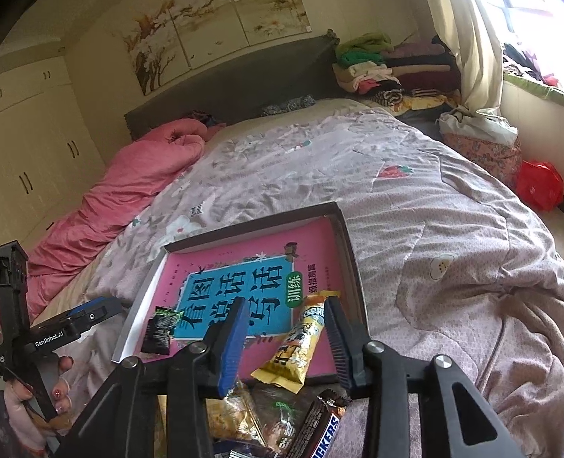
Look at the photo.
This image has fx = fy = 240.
Operator: Which sits further from the lens, the spot at pixel (250,189) or the yellow bar at (297,351)? Answer in a sentence.
Robot: The spot at pixel (250,189) lies farther out.
Operator: How far away does the spot at pixel (329,168) sit from the point where this was shot? Tell me briefly.
Robot: Roughly 502mm.
Operator: What's the camera depth reading for the spot at pixel (336,169)? Tell me briefly.
Robot: Somewhere near 486mm.
Operator: Is the spot at pixel (265,441) nearer to the point the photo was taken from than the spot at pixel (428,133)? Return a boolean.
Robot: True
Operator: distance between the yellow bar at (297,351) and the spot at pixel (265,441)? Tell me briefly.
Robot: Somewhere around 78mm.
Operator: What depth does the camera see the spot at pixel (393,113) at? Tell me briefly.
Robot: 1259mm.
